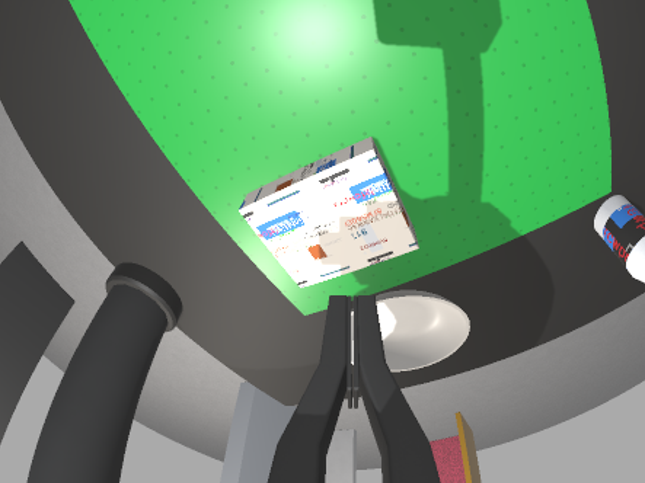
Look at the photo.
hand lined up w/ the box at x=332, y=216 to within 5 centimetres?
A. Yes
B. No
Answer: A
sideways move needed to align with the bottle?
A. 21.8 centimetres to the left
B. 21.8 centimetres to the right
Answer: B
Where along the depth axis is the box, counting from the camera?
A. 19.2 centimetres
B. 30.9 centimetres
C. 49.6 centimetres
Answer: A
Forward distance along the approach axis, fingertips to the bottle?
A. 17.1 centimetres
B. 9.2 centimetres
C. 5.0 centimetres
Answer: C
